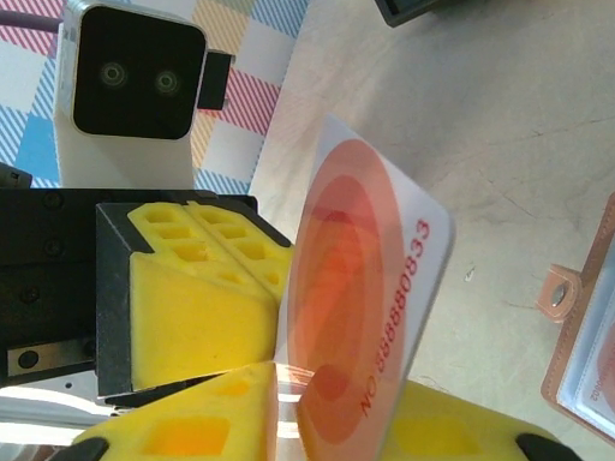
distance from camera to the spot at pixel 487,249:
0.29 m
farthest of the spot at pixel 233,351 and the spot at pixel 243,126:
The spot at pixel 243,126
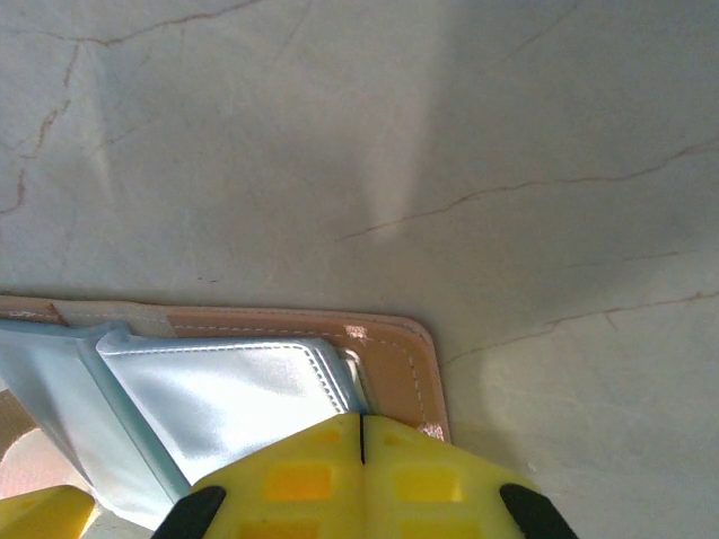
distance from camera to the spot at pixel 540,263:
0.06 m
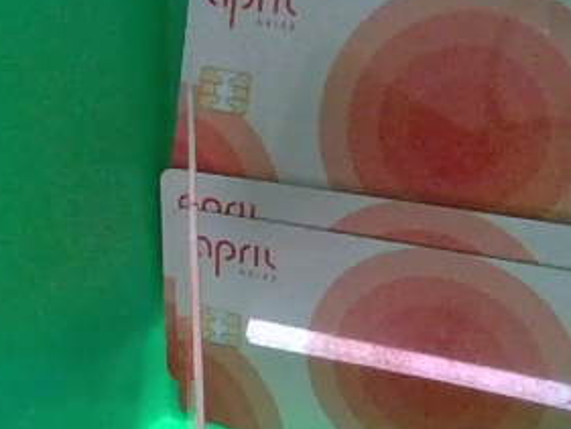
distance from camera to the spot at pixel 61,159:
0.14 m
